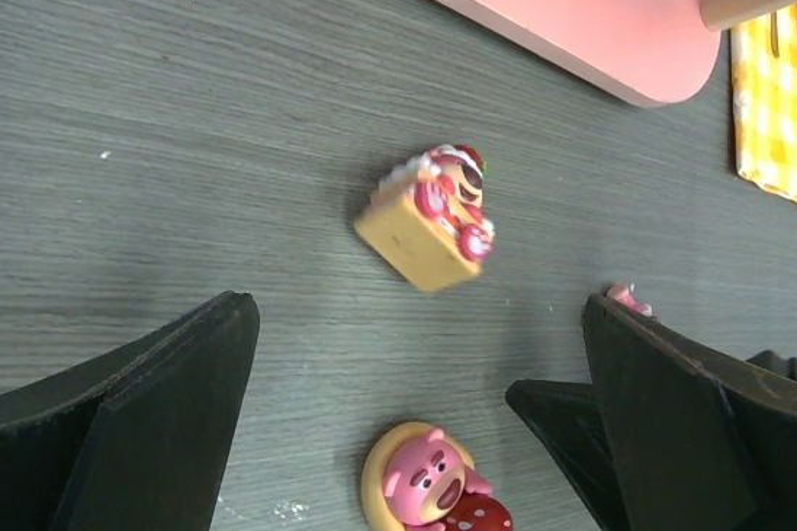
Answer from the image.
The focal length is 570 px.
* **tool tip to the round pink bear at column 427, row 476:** 0.12 m
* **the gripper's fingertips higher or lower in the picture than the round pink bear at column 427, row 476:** higher
